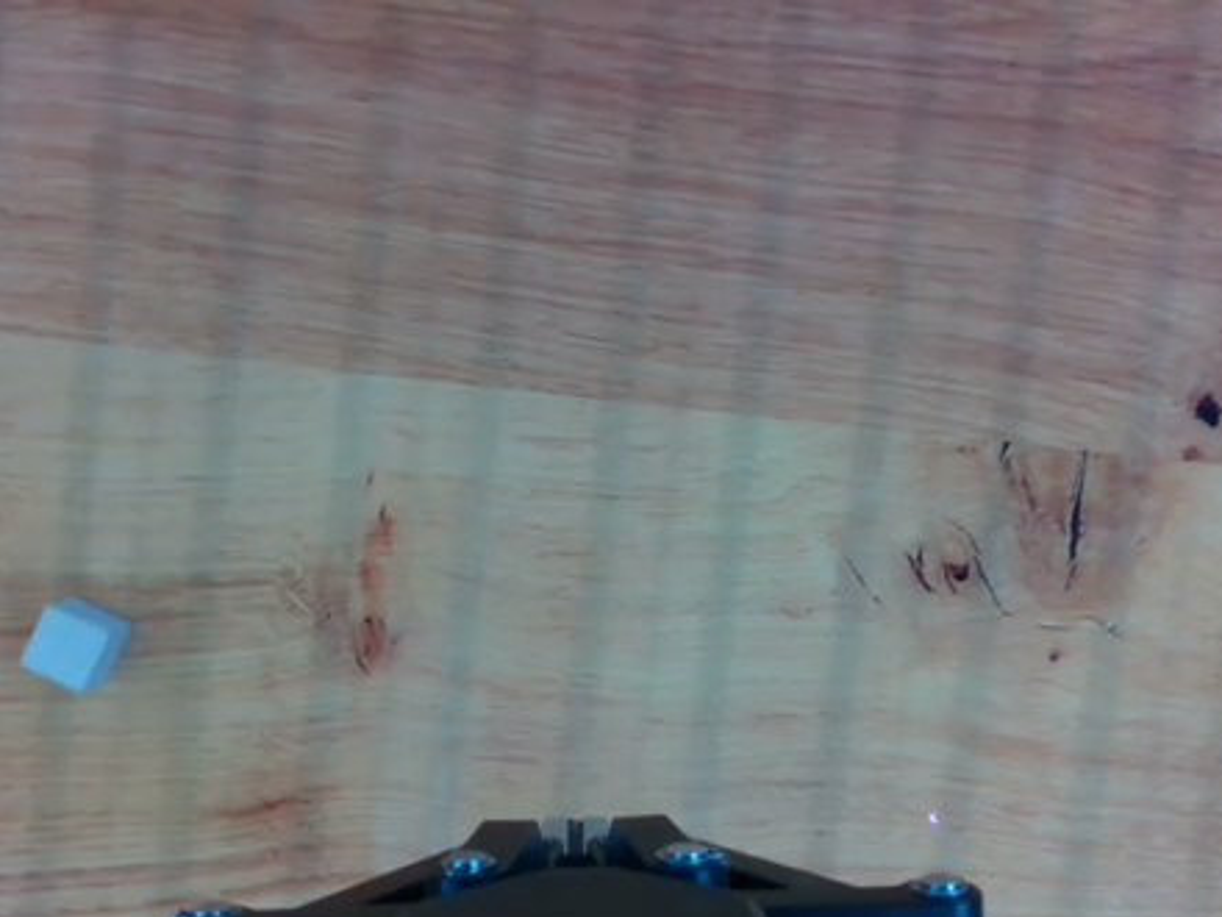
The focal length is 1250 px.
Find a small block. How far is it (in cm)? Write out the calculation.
Location: (79, 637)
Edge pixels: (36, 625), (114, 662)
Size in the image = √((114 - 36)² + (662 - 625)²) = 86 px
True size ≈ 2.5 cm
Distance from the camera = focal length × true size / size in the image = 1250 × 2.5 / 86 = 36.3 cm
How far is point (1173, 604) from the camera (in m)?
0.393
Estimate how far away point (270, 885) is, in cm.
39.5
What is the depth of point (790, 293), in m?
0.387
